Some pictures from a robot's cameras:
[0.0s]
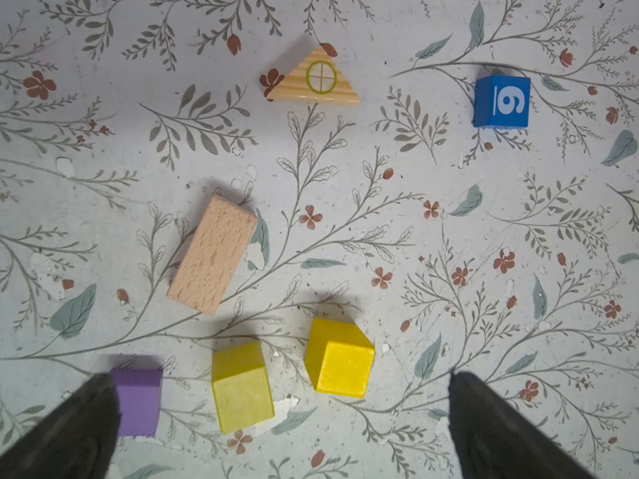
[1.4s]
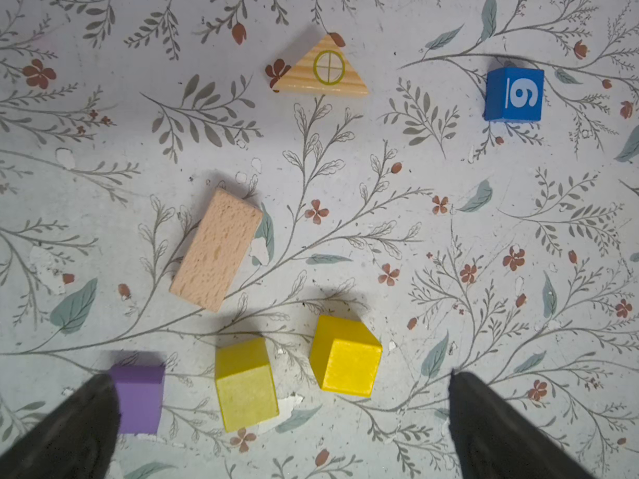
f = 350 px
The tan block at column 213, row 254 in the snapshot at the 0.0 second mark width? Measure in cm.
approx. 2.9 centimetres
